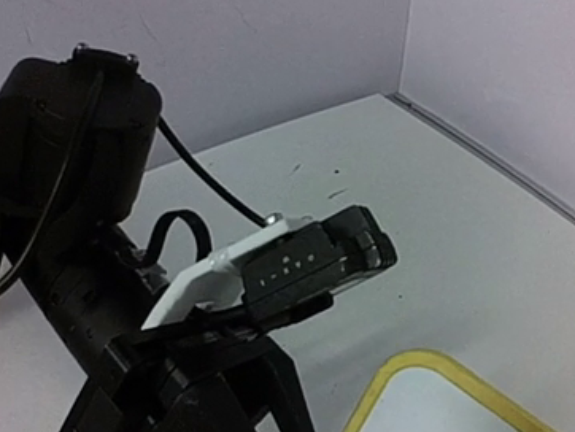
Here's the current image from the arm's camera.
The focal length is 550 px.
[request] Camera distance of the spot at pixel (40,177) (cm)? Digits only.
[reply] 21.3
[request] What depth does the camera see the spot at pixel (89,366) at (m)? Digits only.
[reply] 0.220
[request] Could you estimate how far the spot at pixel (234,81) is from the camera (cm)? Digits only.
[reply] 63.6
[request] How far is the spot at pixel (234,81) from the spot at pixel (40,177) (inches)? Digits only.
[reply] 17.6
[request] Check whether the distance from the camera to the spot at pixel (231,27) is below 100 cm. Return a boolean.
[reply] True
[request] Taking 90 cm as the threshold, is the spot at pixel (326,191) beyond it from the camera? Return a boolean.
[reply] False
